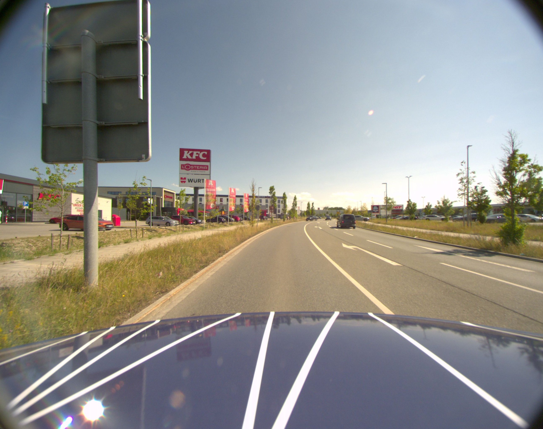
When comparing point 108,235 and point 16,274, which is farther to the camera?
point 108,235

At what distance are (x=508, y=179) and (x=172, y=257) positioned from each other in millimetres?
15007

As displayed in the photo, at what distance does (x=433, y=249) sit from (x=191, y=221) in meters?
31.1

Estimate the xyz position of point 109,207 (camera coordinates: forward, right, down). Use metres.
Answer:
(41.09, -35.24, -2.03)

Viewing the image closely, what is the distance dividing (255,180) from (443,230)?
19113 millimetres

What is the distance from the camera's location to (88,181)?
3.94 m

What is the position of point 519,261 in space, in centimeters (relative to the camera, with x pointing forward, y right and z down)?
(717, 930, 170)

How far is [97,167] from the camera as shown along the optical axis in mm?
4025

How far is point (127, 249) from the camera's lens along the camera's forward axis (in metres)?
8.85

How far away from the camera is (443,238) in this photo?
500 inches

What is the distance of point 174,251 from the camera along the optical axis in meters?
7.52

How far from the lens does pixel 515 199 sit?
865 cm

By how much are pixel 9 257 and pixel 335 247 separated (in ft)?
40.2

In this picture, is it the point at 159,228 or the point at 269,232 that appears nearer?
the point at 269,232

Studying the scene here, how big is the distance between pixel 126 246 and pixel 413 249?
14.4 meters

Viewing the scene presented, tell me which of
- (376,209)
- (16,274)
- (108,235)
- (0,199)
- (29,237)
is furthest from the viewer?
(376,209)

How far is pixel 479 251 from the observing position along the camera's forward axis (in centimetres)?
880

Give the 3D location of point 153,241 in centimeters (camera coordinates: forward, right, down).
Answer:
(1120, -701, 148)

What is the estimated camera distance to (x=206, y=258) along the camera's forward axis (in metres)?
6.97

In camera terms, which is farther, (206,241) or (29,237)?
(29,237)

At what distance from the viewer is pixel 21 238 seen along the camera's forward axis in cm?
1286

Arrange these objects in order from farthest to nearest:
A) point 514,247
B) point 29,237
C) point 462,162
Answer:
point 462,162, point 29,237, point 514,247

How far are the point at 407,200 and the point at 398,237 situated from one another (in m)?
34.4
